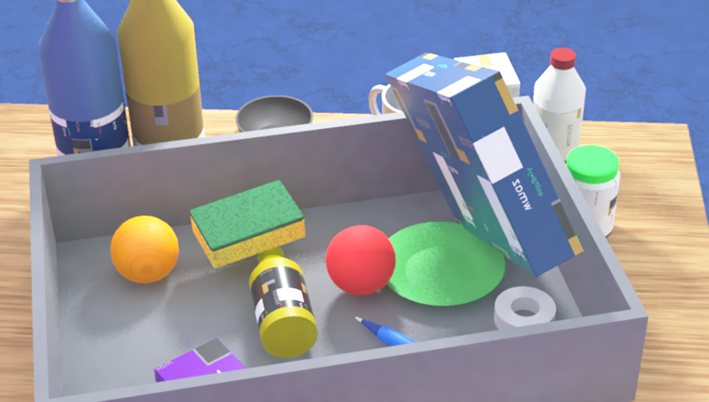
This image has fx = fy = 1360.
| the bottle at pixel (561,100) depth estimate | 5.4 ft. |
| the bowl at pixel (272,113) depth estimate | 6.0 ft. |
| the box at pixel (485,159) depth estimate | 4.4 ft. |
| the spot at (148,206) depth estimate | 5.3 ft. |
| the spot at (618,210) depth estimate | 5.5 ft. |
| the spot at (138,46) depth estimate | 5.1 ft. |
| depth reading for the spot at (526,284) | 5.1 ft. |
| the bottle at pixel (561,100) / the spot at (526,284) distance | 0.8 ft. |
